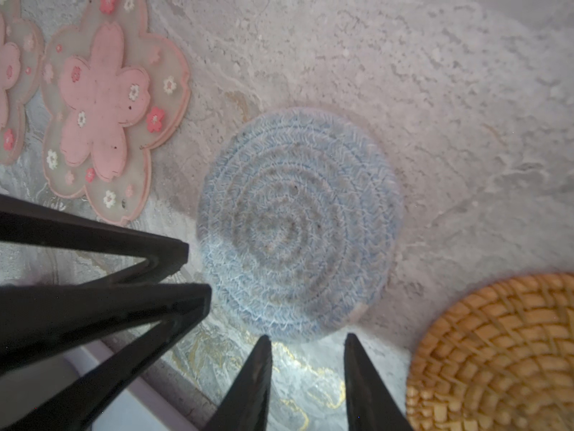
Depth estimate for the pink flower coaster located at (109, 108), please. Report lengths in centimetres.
The camera is 17.8cm from the pink flower coaster located at (109, 108).
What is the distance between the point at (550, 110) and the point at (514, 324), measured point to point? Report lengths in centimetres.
About 7.2cm.
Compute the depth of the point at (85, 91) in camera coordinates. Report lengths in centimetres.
It's roughly 18.9cm from the lens.
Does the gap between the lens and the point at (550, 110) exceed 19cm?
no
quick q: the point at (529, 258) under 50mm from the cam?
no
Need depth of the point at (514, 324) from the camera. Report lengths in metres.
Somewhere near 0.081m.
